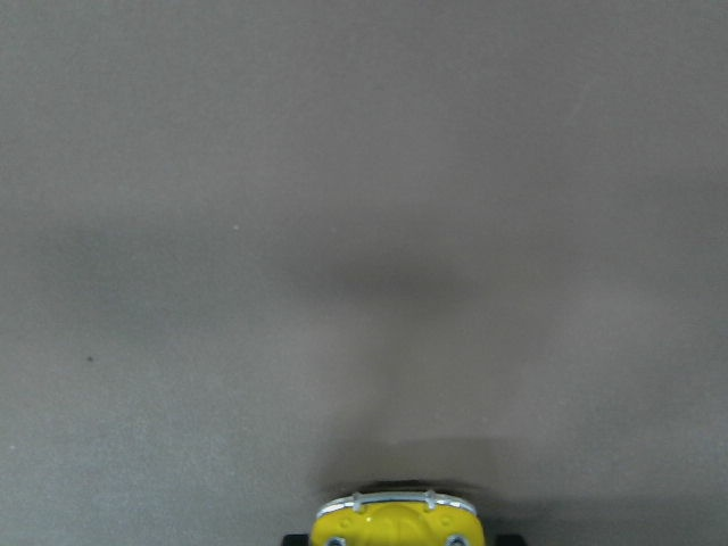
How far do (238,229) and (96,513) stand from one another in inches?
4.21

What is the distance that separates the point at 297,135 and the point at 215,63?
0.069ft

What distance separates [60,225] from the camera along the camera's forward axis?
120 mm

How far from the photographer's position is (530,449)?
14.4cm

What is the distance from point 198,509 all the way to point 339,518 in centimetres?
4.7

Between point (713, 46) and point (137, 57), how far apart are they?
112 mm

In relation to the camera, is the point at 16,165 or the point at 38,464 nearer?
the point at 16,165

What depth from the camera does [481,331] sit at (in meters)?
0.129

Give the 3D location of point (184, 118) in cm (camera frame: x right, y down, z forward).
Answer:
(-3.7, -3.2, 10.9)

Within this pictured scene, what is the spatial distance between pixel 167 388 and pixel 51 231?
0.158 ft

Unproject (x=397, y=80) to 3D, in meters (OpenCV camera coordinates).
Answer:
(0.007, -0.039, 0.105)

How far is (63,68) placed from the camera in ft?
0.347

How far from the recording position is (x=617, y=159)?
0.360ft

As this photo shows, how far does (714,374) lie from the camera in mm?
131

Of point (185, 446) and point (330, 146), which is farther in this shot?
point (185, 446)

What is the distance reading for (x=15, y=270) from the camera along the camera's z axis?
0.413 feet

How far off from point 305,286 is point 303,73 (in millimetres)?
47

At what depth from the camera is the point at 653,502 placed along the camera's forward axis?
151 millimetres

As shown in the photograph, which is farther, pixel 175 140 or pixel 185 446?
pixel 185 446

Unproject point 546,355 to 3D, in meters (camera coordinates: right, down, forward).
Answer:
(0.045, 0.020, 0.131)

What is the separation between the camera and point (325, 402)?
0.139 metres
